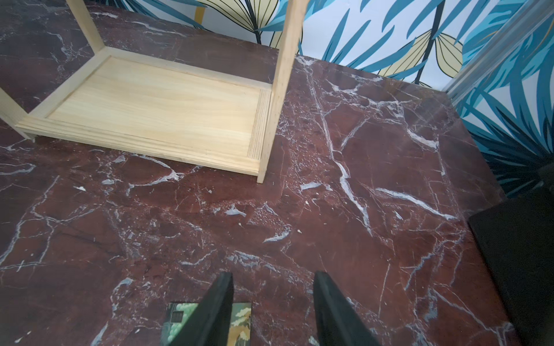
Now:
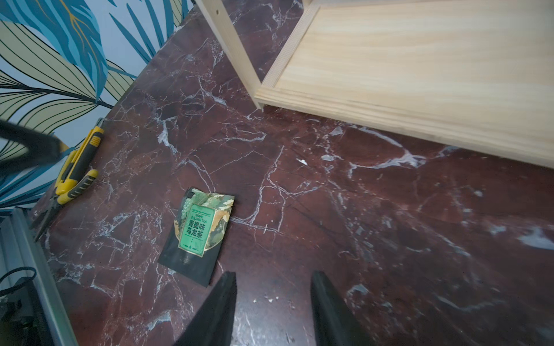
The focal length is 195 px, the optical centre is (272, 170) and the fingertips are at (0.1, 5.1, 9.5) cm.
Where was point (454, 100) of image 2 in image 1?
[195, 136]
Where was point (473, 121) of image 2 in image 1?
[202, 149]
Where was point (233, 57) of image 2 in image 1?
out of view
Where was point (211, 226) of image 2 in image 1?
out of view
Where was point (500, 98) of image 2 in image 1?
[216, 136]
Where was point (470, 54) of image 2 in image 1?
[207, 110]
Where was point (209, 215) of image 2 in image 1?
out of view
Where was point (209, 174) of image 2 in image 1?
out of view
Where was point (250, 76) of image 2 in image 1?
[5, 103]
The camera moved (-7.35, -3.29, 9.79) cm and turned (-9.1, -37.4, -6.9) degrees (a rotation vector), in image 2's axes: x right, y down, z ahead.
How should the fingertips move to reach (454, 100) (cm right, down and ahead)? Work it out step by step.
Same point in image 1: (195, 136)
Lens distortion: small
With the camera's turn undone = (195, 136) rotated by (9.1, 37.4, 6.9) degrees = (334, 102)
Parallax in x = 334 - 454 = -120 px
Pixels from centre = 334 - 272 = 62 px
Depth = (focal length * move right - pixels from centre * move ahead) / parallax = (195 * (-7.35) - 62 * 9.79) / (-120) = (-1433.25 - 606.98) / (-120) = -2040.23 / (-120) = 17.0 cm
Right of the camera: about 16.0 cm
Down from the camera: about -5.7 cm
From the fingertips = (right, down, depth) - fingertips = (16.0, -5.7, 17.0) - (0.1, 5.1, 9.5) = (15.9, -10.8, 7.5) cm
Between the fingers? no
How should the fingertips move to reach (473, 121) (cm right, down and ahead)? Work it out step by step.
Same point in image 1: (202, 149)
Lens distortion: small
With the camera's turn undone = (202, 149) rotated by (9.1, 37.4, 6.9) degrees = (339, 116)
Parallax in x = 339 - 473 = -134 px
Pixels from centre = 339 - 272 = 67 px
Depth = (focal length * move right - pixels from centre * move ahead) / parallax = (195 * (-7.35) - 67 * 9.79) / (-134) = (-1433.25 - 655.93) / (-134) = -2089.18 / (-134) = 15.6 cm
Right of the camera: about 16.2 cm
Down from the camera: about -3.7 cm
From the fingertips = (right, down, depth) - fingertips = (16.2, -3.7, 15.6) - (0.1, 5.1, 9.5) = (16.1, -8.8, 6.1) cm
Between the fingers? no
